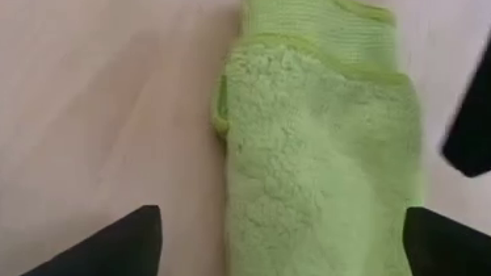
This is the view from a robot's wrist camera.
Prompt: How far past the fingertips, in the pointing direction, is the green towel at column 318, row 122?
Response: 4.8 cm.

Prompt: The green towel at column 318, row 122 sits on which side of the fingers, left or right?
Response: Right.

